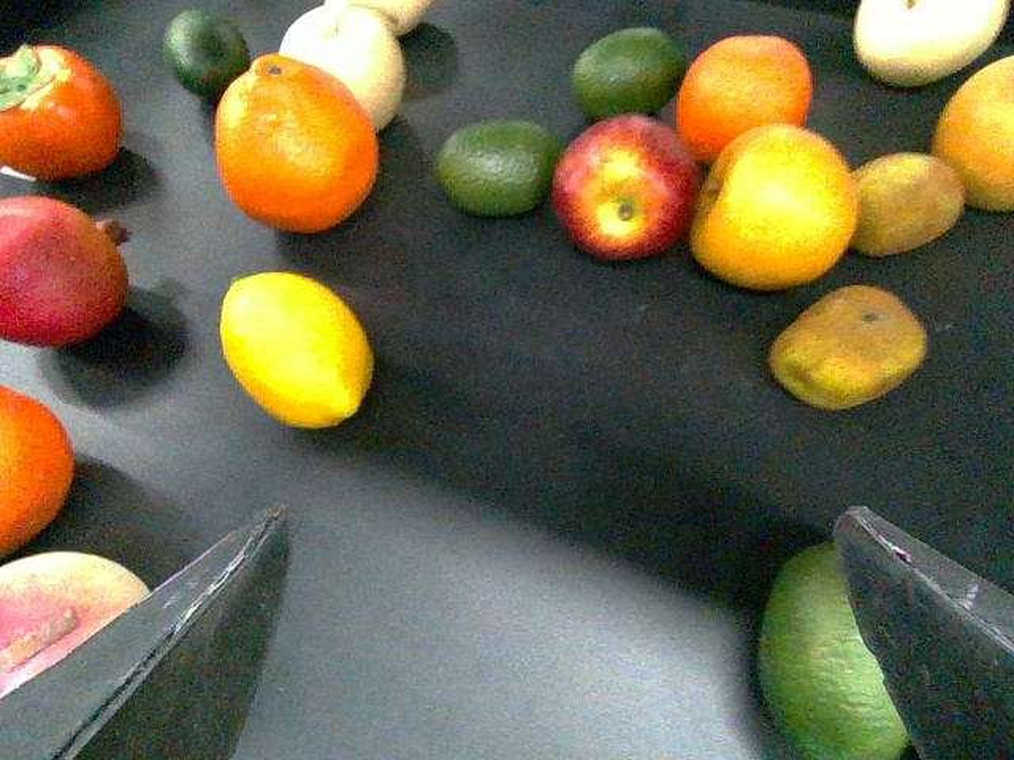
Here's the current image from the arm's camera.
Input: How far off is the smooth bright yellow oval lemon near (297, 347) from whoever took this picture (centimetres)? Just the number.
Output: 28.7
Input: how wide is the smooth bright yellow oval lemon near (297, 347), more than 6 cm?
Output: Yes
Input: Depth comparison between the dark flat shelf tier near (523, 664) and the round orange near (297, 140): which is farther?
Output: round orange
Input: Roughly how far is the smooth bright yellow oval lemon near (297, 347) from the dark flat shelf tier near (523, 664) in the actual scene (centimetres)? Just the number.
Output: 17.0
